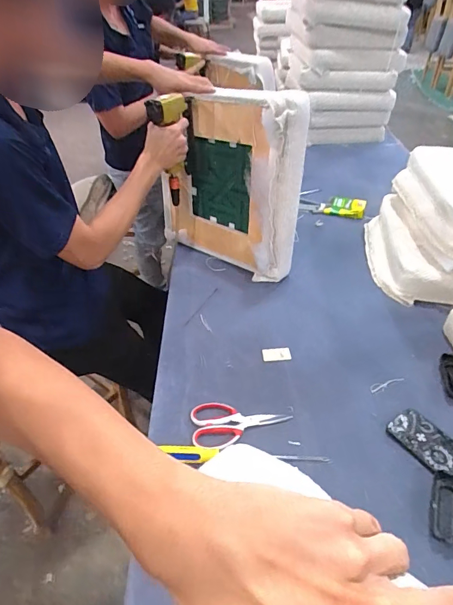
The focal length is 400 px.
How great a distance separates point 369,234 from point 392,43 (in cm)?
92.1

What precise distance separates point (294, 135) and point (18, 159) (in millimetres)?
564

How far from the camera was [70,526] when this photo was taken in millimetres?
1373

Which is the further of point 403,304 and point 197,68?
point 197,68

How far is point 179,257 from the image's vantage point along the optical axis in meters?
1.251

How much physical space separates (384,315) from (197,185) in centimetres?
62.3

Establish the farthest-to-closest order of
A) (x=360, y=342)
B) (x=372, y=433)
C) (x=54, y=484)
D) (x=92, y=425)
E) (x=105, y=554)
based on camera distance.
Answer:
(x=54, y=484) → (x=105, y=554) → (x=360, y=342) → (x=372, y=433) → (x=92, y=425)

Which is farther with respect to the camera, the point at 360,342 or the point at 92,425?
the point at 360,342

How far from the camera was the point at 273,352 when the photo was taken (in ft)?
3.054

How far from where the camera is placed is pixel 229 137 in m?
0.990

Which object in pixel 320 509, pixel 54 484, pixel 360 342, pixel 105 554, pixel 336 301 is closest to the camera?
pixel 320 509

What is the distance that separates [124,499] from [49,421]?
0.237 ft

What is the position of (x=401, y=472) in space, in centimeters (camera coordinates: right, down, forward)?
(30.4, 29.6, 70.5)

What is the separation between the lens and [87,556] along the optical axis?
4.279ft

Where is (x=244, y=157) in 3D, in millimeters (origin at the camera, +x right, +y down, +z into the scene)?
(44, -361, 1011)

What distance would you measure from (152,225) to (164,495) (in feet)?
5.690

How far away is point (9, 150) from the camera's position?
26.82 inches

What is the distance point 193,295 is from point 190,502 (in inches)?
36.95

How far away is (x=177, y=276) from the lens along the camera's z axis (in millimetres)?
1187

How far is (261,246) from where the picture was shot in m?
1.101

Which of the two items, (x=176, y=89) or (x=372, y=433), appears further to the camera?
(x=176, y=89)

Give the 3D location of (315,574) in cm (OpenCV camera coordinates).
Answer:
(4.3, 13.0, 19.4)

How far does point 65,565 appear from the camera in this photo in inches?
50.27
